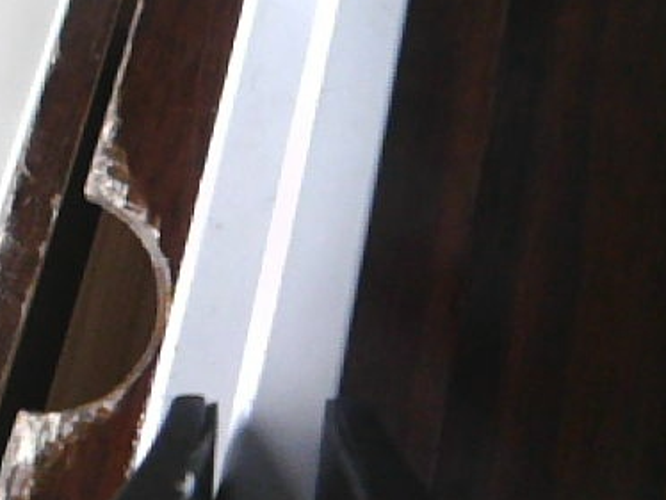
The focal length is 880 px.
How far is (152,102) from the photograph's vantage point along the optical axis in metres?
0.128

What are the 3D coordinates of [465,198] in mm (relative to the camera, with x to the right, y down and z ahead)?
(22, -9, 146)

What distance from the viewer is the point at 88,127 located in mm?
222

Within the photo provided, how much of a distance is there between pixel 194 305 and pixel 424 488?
4.0 cm

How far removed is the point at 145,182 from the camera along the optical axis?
0.412ft

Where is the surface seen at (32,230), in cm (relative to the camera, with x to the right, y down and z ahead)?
(-7.4, -0.5, 21.1)

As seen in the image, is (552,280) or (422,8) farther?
(552,280)

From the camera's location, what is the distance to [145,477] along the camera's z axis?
90 mm

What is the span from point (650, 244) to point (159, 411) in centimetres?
19.0

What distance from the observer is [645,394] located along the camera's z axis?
0.252 meters

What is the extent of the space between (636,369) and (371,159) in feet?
0.546

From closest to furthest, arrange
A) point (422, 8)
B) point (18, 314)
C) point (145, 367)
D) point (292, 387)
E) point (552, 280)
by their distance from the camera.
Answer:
point (292, 387) < point (145, 367) < point (422, 8) < point (18, 314) < point (552, 280)

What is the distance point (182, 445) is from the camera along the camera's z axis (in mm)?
96

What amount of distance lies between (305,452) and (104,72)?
15.0 centimetres

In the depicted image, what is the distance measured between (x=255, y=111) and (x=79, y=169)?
0.363 feet

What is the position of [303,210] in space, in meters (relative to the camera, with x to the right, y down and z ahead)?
(-0.004, -0.005, 0.108)

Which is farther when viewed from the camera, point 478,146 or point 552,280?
point 552,280

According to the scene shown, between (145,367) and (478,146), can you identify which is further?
(478,146)

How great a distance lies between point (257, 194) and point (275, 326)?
23 mm

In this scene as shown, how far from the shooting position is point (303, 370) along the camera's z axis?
10.7 cm

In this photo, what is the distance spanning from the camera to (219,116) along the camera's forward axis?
12.2cm

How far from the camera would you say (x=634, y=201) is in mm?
264

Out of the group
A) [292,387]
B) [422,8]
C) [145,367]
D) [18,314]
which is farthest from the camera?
[18,314]
